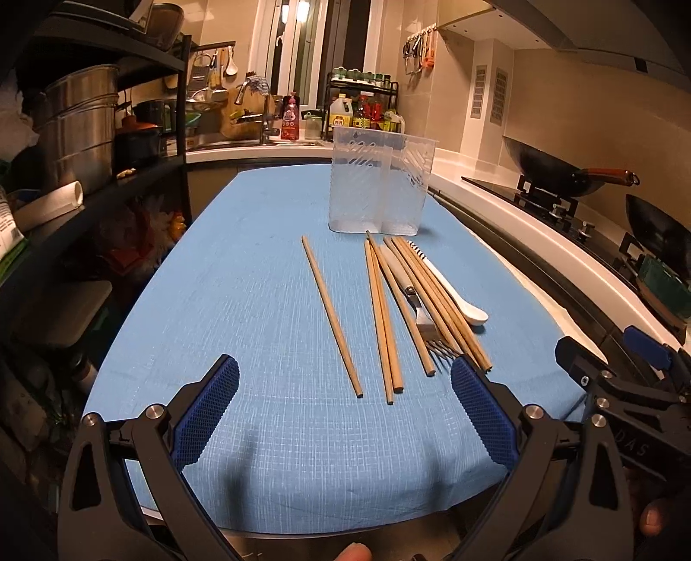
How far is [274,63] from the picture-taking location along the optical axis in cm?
114.4

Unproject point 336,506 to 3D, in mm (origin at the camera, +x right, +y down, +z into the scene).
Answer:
(-5, 117, 100)

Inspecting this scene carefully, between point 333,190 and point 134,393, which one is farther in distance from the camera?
point 333,190

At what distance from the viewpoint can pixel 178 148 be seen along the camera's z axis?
739 mm

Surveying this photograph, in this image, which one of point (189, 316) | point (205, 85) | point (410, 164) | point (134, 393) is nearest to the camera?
point (134, 393)

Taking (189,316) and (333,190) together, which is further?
(333,190)

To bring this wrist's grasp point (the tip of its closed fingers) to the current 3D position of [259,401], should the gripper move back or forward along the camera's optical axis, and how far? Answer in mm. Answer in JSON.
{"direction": "forward", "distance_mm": 20}

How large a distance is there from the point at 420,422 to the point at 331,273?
0.594 feet

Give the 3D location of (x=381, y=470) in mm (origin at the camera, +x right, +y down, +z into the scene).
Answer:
(20, 106, 120)

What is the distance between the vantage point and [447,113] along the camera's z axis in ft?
3.288

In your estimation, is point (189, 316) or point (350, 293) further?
point (350, 293)

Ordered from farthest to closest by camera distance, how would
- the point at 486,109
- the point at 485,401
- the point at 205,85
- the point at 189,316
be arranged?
the point at 205,85, the point at 486,109, the point at 189,316, the point at 485,401

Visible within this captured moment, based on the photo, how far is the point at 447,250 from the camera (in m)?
0.368

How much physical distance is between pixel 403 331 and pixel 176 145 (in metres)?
0.999

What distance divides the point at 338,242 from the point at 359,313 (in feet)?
0.467

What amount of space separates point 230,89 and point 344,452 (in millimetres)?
1591

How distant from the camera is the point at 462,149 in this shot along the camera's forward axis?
1101mm

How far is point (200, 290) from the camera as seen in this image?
0.777ft

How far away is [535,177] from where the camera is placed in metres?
0.537

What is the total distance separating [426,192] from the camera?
1.210ft

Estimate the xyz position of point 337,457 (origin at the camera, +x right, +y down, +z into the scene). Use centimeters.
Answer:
(-0.5, 9.9, 12.6)

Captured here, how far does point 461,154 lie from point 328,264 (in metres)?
1.155

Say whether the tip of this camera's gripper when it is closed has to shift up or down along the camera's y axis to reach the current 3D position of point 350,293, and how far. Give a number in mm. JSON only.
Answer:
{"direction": "up", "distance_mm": 22}

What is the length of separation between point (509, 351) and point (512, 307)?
0.079 meters

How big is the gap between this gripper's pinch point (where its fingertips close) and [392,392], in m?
0.062

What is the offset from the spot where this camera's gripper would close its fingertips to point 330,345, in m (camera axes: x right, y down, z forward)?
(-0.012, 0.015, 0.069)

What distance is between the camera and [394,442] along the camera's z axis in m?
0.136
